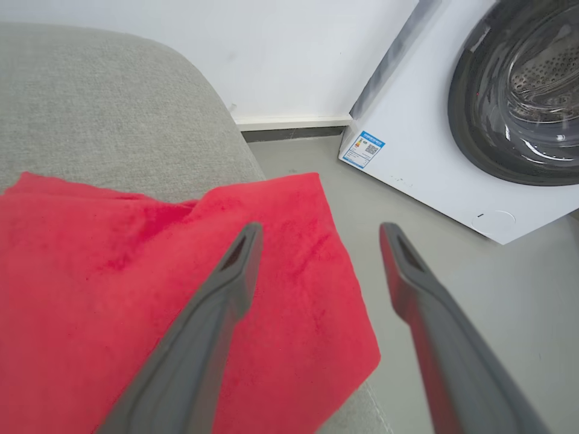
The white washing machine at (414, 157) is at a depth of 732 millimeters.
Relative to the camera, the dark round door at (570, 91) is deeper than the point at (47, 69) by 270 millimeters.
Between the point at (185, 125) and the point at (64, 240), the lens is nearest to the point at (64, 240).
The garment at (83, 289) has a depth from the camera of 136 millimeters.
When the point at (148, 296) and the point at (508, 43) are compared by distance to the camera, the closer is the point at (148, 296).
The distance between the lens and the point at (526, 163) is 568 millimeters.
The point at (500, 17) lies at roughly 418 millimeters from the camera.
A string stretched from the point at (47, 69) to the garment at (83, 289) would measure 189 millimeters.
